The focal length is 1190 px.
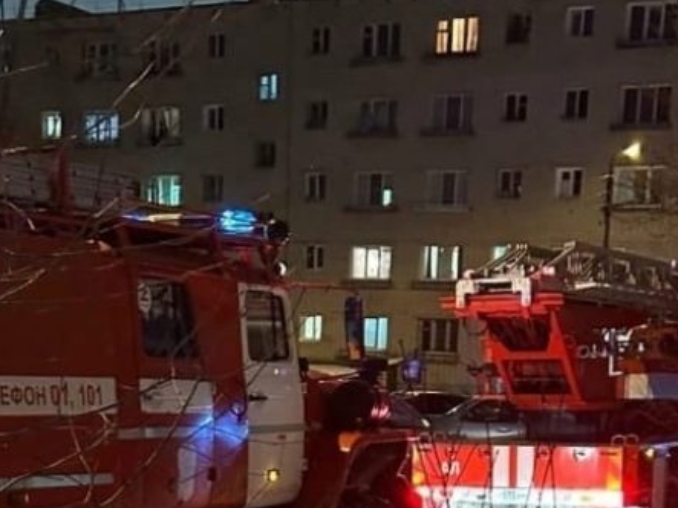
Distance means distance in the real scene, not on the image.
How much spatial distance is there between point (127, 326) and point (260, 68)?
33.0m

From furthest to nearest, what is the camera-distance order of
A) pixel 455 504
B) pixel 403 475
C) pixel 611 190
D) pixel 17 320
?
1. pixel 611 190
2. pixel 455 504
3. pixel 403 475
4. pixel 17 320

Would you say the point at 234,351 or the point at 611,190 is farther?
the point at 611,190

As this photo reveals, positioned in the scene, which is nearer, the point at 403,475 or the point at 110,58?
the point at 110,58

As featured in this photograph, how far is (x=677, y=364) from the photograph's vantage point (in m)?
13.3

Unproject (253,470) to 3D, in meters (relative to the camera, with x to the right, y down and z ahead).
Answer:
(-0.53, 1.34, 7.28)

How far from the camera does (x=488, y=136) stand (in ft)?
117

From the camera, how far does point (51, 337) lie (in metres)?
5.86

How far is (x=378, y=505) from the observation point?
27.2 feet

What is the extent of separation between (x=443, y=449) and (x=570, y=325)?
2400mm

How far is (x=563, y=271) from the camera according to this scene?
12439 millimetres

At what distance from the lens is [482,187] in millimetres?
35561

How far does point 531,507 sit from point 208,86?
97.8ft

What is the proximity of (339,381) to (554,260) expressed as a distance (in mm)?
4847

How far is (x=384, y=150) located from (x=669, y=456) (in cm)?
2542

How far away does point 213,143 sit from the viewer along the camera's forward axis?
130 feet

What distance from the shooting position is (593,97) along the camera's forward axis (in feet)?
112

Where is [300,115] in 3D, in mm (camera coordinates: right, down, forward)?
(-1195, -4352, 38164)

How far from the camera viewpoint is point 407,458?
8.71m

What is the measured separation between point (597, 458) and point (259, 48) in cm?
2882

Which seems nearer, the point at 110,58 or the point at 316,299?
the point at 110,58

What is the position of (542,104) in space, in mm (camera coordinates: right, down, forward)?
(5947, -4333, 34977)

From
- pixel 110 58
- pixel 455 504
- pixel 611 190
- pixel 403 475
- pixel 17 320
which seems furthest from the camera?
pixel 611 190
